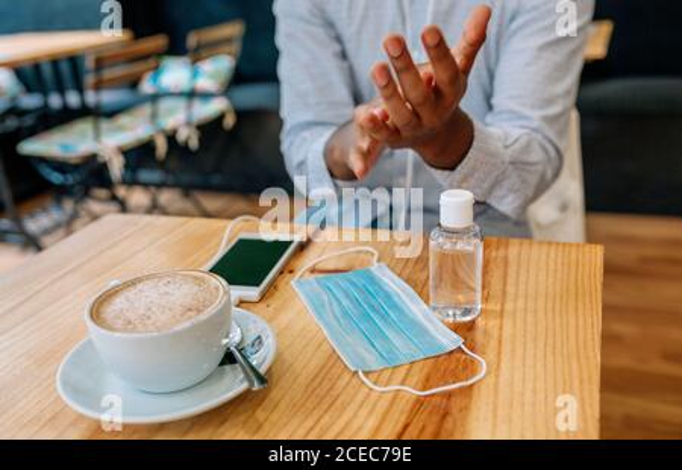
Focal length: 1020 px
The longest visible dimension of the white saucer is 0.147m.
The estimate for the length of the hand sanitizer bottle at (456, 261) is 0.106m.
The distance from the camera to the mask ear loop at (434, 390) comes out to 0.702m.
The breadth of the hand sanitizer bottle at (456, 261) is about 0.043m.
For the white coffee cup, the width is 0.086m.
